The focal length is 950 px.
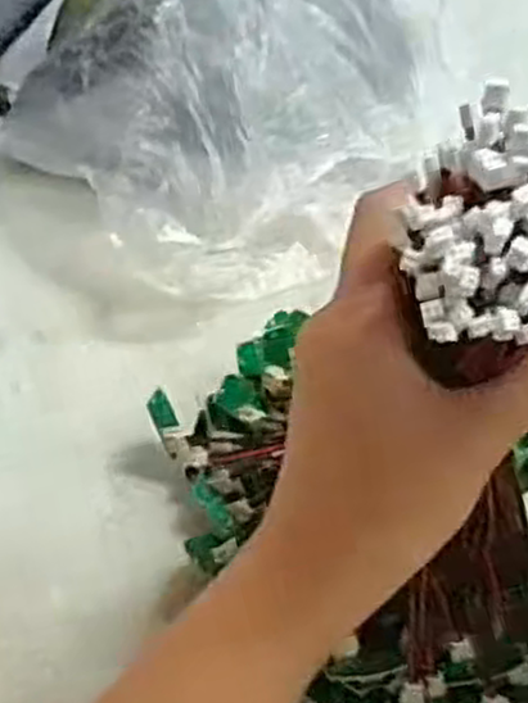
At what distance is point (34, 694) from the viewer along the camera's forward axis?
350 millimetres

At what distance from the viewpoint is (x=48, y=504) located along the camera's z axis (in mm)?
380

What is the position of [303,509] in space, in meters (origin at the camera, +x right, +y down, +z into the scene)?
(0.011, 0.046, 0.279)

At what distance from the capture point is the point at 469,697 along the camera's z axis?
1.116 ft

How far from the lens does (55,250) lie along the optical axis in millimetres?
451

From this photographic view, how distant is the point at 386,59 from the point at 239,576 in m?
0.296

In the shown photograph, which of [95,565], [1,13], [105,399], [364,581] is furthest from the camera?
[1,13]

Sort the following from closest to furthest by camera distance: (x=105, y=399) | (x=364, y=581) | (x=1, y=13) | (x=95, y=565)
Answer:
1. (x=364, y=581)
2. (x=95, y=565)
3. (x=105, y=399)
4. (x=1, y=13)

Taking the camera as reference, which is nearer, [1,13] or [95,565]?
[95,565]

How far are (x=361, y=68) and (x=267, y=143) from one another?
0.245 feet

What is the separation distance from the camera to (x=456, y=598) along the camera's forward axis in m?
0.353

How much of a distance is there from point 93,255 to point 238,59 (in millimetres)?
115

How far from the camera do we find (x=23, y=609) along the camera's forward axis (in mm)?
360

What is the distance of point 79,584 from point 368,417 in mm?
165

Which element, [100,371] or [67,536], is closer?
[67,536]

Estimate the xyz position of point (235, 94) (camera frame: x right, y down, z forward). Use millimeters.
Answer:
(-13, -119, 438)

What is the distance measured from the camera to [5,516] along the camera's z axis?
1.224ft

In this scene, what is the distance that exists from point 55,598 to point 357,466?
6.26 inches

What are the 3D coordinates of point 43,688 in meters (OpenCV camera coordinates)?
(-0.082, 0.125, 0.351)

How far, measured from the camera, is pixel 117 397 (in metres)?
0.417

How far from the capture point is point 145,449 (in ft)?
1.315

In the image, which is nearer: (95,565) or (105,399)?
(95,565)

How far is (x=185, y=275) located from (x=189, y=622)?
19.5cm
